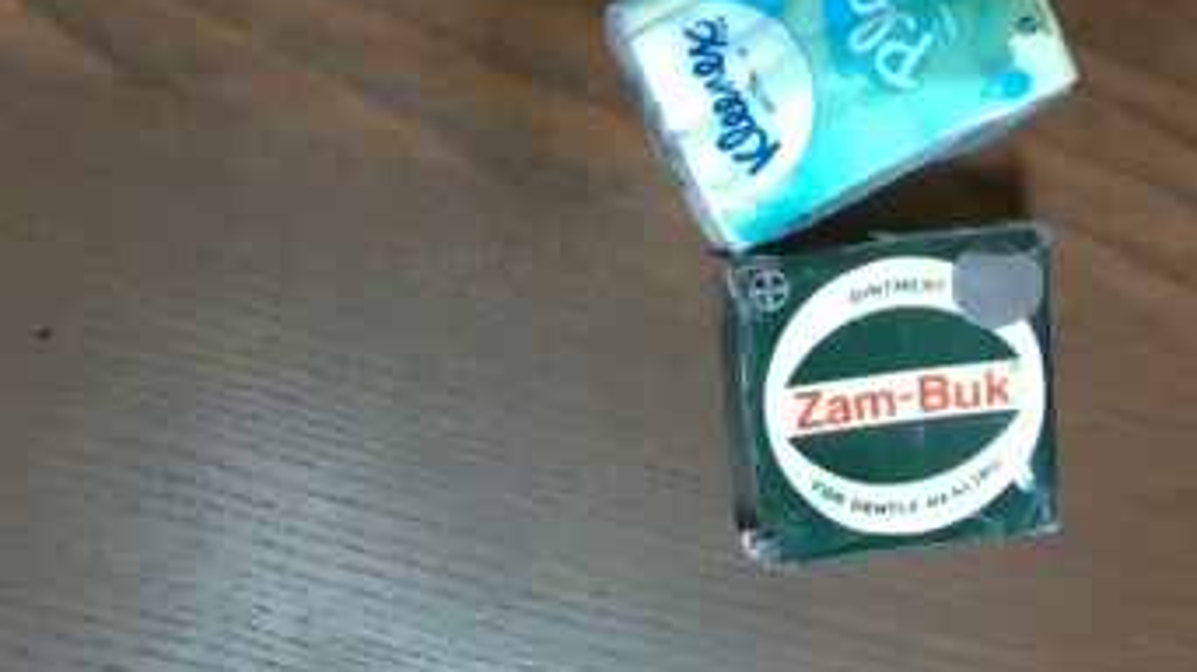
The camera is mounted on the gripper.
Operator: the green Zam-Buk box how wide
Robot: roughly 0.063 m
